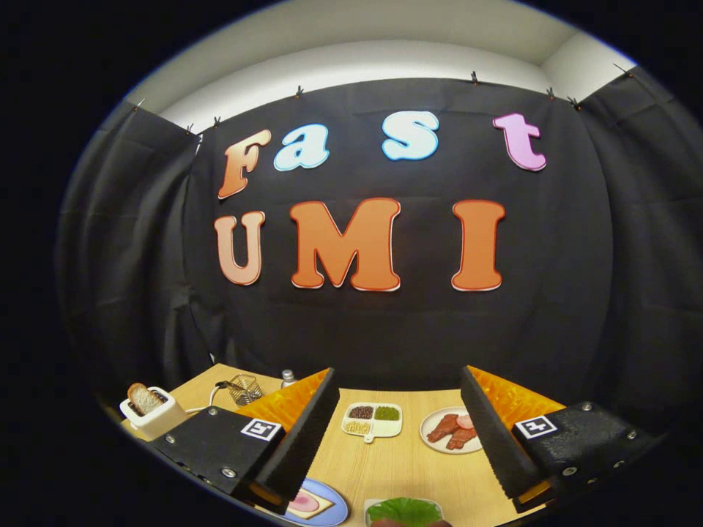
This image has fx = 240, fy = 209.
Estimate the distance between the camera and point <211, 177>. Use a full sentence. Point <211, 177> lies at roughly 101.0 centimetres from the camera.
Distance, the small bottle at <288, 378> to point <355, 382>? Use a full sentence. The estimated distance from point <355, 382> to the small bottle at <288, 378> is 34.3 centimetres.
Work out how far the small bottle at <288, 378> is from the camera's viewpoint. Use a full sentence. The camera's distance to the small bottle at <288, 378> comes out to 53.0 centimetres.
